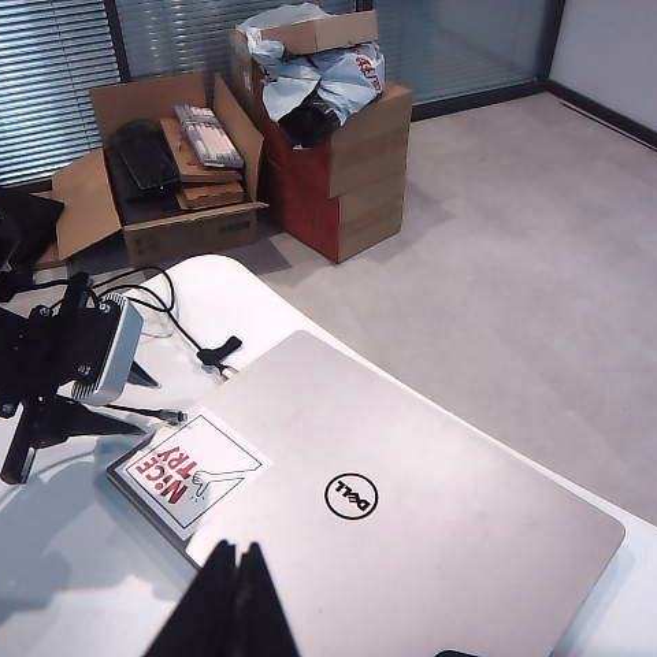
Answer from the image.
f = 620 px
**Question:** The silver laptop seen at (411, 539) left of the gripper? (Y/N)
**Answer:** N

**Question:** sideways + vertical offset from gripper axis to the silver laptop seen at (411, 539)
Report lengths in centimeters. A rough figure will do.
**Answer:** right by 8, down by 28

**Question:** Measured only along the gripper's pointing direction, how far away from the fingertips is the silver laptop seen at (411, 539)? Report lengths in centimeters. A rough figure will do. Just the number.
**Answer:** 24

